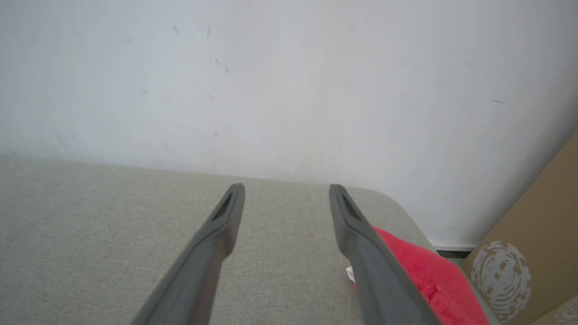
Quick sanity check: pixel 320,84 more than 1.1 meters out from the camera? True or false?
False.

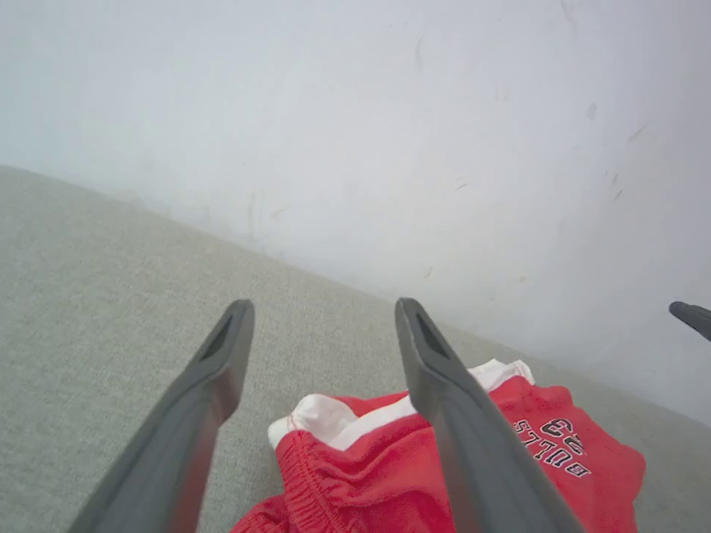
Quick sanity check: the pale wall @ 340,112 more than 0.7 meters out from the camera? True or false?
False.

